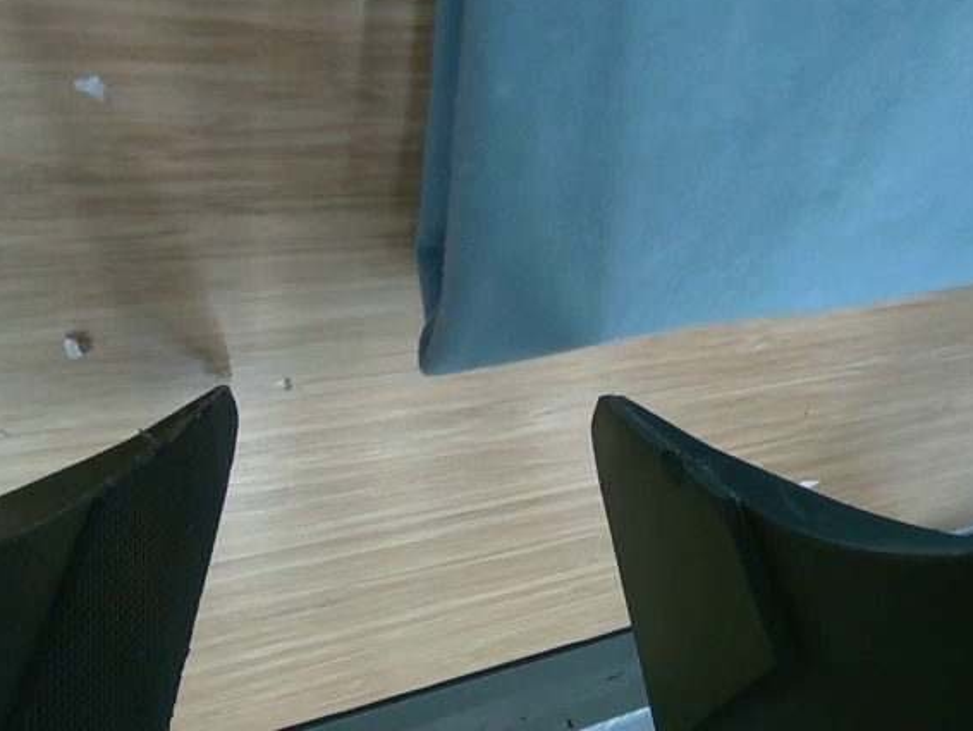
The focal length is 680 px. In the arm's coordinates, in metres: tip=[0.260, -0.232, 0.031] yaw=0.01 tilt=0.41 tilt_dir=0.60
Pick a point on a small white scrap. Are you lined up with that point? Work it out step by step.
Small white scrap: at (91, 85)
Where the gripper would land: (391, 348)
Gap right in the picture ~ -0.048 m
Gap up in the picture ~ 0.069 m
Picture right, in the arm's axes = (cos(yaw), sin(yaw)) = (cos(0.01), sin(0.01)) = (1.000, 0.010)
Picture up, in the arm's axes = (-sin(yaw), cos(yaw)) = (-0.010, 1.000)
Move = gap right * picture right + gap up * picture up = -0.048 * (1.000, 0.010) + 0.069 * (-0.010, 1.000) = (-0.049, 0.069) m
Target = tip + move = (0.260, -0.232) + (-0.049, 0.069) = (0.211, -0.163) m
Length of the move = sqrt((-0.049)**2 + 0.069**2) = 0.085 m
Lined up (within 0.02 m)? 0.085 >= 0.02, so no
